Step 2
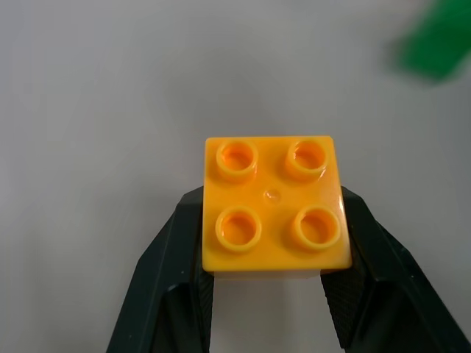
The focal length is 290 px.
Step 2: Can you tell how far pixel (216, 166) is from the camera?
Approximately 7.5 centimeters.
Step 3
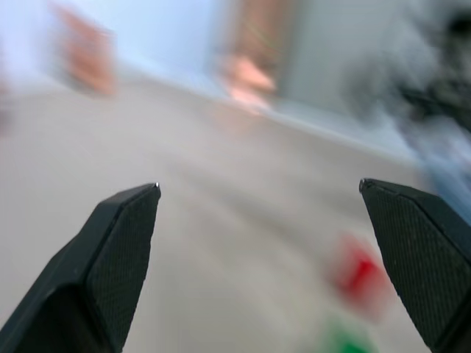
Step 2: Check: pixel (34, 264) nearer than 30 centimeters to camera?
Yes.
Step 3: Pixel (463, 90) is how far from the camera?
Approximately 22.1 centimeters.
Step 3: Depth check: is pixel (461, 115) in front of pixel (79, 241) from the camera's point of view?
No.
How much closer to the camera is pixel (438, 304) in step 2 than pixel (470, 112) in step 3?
16.2 centimeters.
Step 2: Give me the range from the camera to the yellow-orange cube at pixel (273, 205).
Approximately 7.1 centimeters.
